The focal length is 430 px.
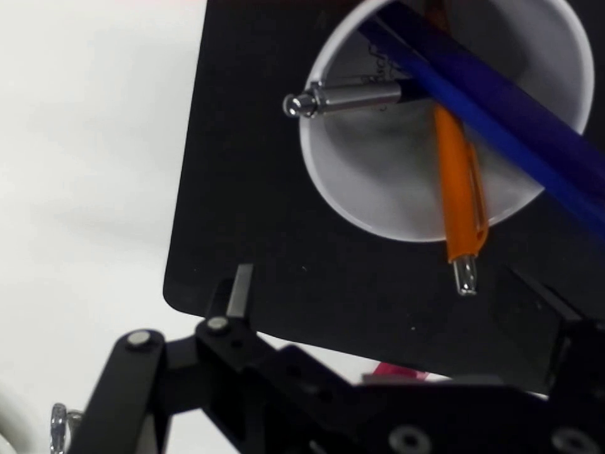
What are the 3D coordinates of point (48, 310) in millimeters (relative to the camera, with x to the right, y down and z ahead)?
(-202, 67, 338)

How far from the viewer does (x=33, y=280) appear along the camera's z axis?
0.320m

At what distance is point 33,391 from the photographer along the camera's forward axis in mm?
403

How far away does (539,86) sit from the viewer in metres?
0.150

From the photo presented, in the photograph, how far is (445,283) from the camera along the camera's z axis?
0.307 meters

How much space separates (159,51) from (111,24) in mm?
26

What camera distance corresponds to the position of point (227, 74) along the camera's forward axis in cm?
22.9

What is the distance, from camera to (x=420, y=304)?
318 mm

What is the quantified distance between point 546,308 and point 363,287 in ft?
0.599

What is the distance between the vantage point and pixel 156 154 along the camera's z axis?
0.847 feet

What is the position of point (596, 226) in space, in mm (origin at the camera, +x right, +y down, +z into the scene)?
(87, 0, 130)

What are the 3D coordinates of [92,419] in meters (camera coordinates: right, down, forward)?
(-0.040, 0.037, 0.081)

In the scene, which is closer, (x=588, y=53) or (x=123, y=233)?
(x=588, y=53)

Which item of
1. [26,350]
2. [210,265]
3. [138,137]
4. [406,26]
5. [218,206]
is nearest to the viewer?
[406,26]

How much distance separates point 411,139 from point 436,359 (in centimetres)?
21.3

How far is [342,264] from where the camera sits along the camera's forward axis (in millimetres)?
299

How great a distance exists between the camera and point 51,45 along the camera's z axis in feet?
0.734

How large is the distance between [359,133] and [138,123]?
0.129m

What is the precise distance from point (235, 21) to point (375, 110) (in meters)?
0.084

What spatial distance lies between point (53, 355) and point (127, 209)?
184 mm

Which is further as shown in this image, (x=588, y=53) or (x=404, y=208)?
(x=404, y=208)

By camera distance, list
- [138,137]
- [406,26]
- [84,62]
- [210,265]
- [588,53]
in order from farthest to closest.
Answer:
[210,265]
[138,137]
[84,62]
[406,26]
[588,53]

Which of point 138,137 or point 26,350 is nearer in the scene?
point 138,137
